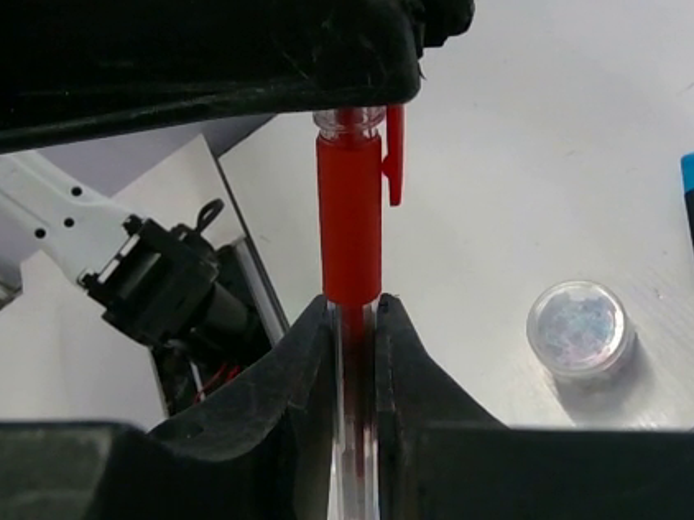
The estimated depth of the point at x=640, y=280 from the camera is 0.426 m.
From where the picture was taken, the point at x=568, y=81 is about 0.548 m away.
The camera depth at the point at x=522, y=305 is 0.458 m.
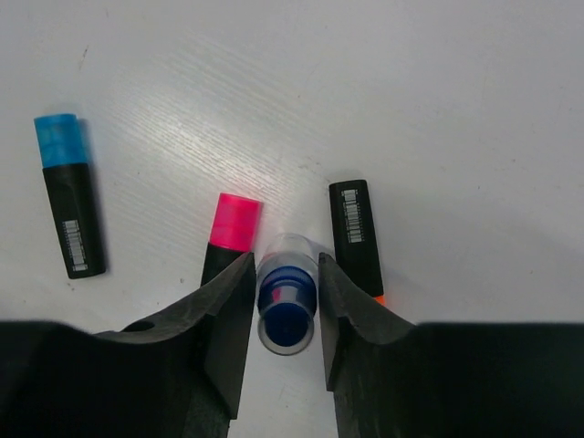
The estimated depth of the point at x=386, y=98 from the camera is 0.230 m.
From where the picture was taken, the point at x=567, y=130 is about 0.227 m away.
The camera depth at the point at x=400, y=276 is 0.234 m.
